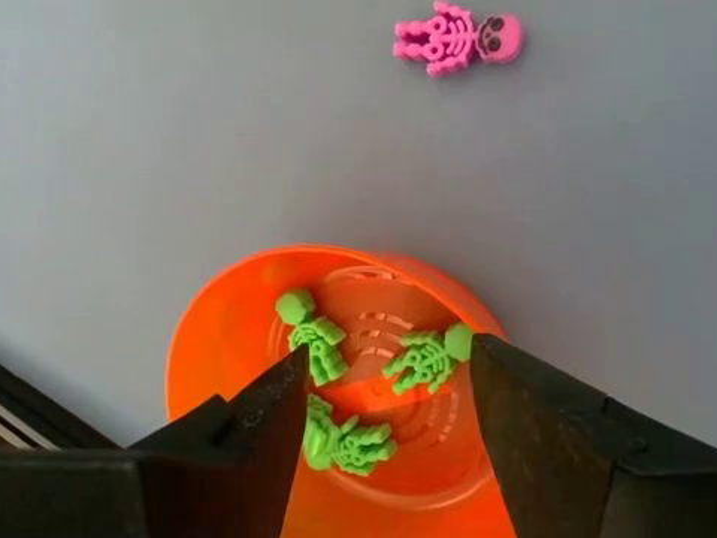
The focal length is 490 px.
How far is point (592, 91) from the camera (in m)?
0.128
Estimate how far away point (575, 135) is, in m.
0.132
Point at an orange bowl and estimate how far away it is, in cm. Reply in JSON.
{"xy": [226, 313], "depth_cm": 15.9}
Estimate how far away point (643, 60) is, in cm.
12.2
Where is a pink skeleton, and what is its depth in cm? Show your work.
Location: (459, 36)
Endpoints: (395, 30), (518, 55)
Size in the image = √((518 − 395)² + (55 − 30)²) = 126 px
Actual size ≈ 3.5 cm
Depth = focal length × actual size ÷ size in the image = 490 × 3.5 ÷ 126 = 13.6 cm
